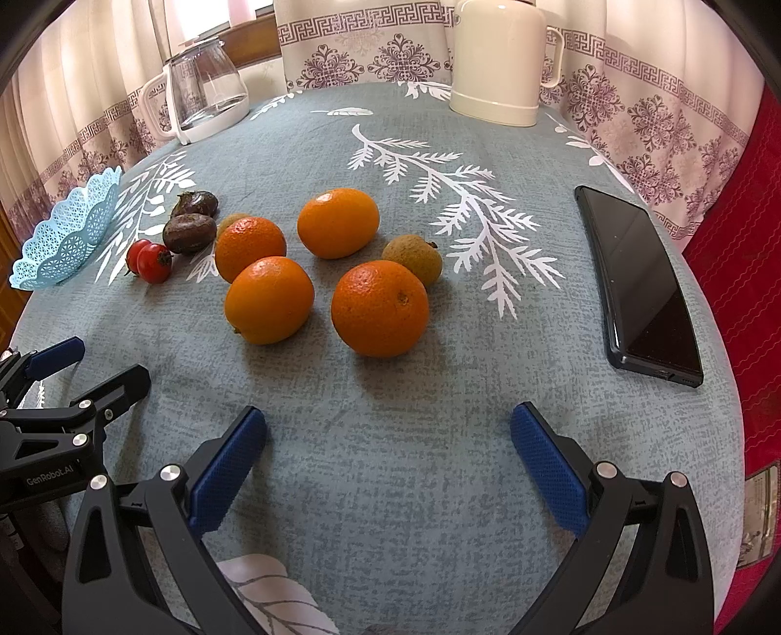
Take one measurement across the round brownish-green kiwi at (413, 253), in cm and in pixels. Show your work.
Actual span ≈ 2.7 cm
Endpoints: (391, 240), (440, 271)
Span in the image = √((440 - 391)² + (271 - 240)²) = 58 px
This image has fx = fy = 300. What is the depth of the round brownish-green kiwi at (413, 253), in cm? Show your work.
Distance = focal length × actual span / span in the image = 300 × 2.7 / 58 = 14.0 cm
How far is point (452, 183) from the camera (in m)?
0.203
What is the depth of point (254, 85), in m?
0.502
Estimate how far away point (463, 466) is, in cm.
9.7
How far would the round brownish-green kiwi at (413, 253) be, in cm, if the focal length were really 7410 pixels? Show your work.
Distance = focal length × actual span / span in the image = 7410 × 2.7 / 58 = 344.9 cm
